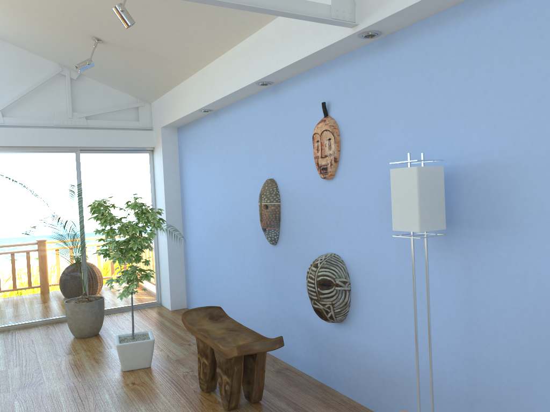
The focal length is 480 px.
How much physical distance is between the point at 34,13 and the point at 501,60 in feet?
13.1

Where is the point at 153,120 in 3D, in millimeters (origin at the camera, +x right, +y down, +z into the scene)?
(-1503, -1063, 5911)

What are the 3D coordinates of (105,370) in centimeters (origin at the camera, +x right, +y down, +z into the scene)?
(-136, 132, 381)

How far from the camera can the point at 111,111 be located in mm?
5747

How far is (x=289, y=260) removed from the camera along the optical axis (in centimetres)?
367

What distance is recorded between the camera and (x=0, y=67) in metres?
5.19

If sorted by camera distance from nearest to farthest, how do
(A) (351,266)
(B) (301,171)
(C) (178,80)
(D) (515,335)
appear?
(D) (515,335)
(A) (351,266)
(B) (301,171)
(C) (178,80)

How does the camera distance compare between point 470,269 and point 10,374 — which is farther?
point 10,374

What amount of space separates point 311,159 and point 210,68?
5.14 feet

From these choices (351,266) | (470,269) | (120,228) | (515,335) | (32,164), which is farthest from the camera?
(32,164)

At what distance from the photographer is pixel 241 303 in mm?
4463

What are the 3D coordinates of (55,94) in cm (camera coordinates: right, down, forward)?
(-252, -129, 547)

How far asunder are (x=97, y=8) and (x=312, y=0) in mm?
1951

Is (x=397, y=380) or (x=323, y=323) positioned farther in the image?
(x=323, y=323)

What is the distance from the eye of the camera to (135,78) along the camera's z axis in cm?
521

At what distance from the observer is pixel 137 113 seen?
593cm

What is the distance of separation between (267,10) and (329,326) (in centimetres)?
206

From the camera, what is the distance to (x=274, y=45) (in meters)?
3.29

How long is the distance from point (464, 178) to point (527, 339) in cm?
75

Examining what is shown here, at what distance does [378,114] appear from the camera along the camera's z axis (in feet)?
8.94

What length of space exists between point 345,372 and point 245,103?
235 centimetres

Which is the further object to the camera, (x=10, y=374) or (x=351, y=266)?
(x=10, y=374)

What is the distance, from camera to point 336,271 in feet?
9.93
